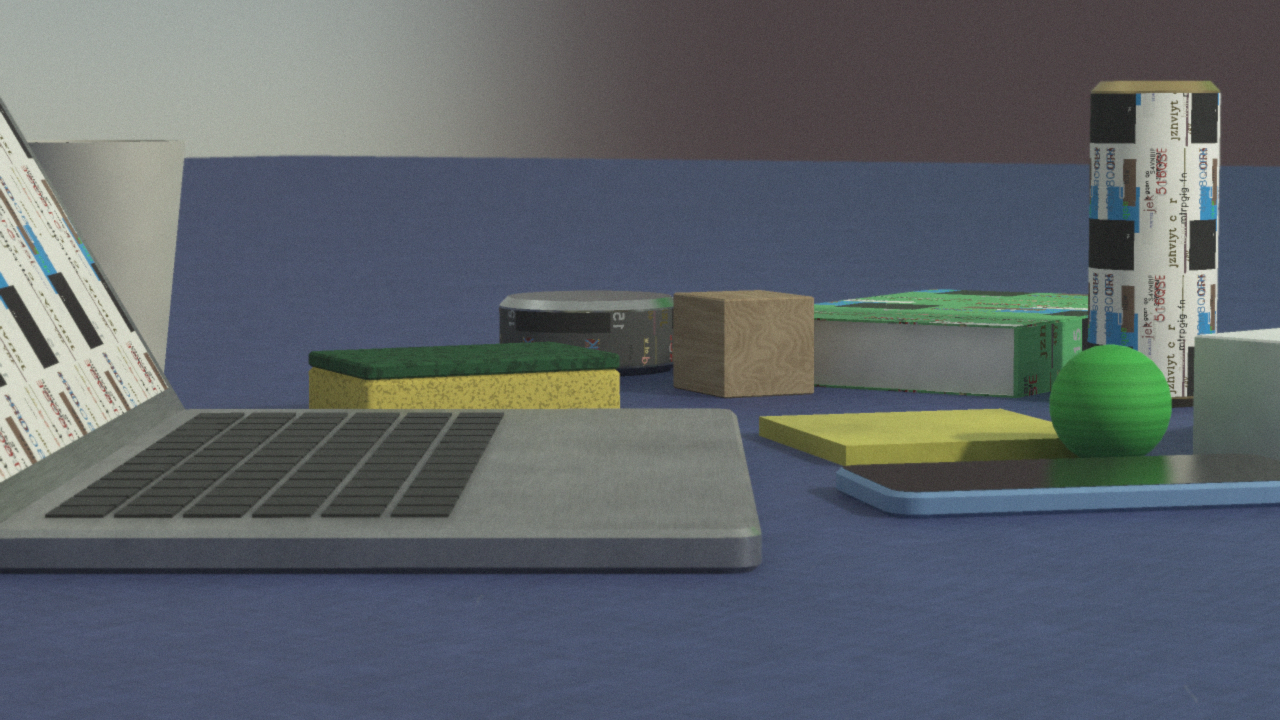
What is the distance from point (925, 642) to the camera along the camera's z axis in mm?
670

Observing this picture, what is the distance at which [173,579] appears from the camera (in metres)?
0.76

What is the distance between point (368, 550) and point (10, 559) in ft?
0.31

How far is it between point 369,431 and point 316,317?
72.4cm

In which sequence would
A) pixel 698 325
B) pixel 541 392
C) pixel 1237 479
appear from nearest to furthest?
pixel 1237 479, pixel 541 392, pixel 698 325

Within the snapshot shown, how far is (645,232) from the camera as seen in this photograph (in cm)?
284.4

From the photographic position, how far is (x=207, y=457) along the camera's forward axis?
0.92 m

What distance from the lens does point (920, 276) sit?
2102mm

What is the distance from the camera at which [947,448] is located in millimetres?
1005

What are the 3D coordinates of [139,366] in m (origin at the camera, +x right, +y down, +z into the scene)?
(-0.181, 0.002, 1.042)

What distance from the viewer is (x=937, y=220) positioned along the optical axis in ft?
10.25

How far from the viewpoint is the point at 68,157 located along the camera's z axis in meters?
1.14

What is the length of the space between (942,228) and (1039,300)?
1.54 meters

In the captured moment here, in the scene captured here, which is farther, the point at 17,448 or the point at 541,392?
the point at 541,392

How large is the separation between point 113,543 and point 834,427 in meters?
0.35

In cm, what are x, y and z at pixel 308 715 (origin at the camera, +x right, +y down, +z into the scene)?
(-6.8, 7.3, 59.1)

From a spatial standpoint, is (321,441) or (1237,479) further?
(321,441)
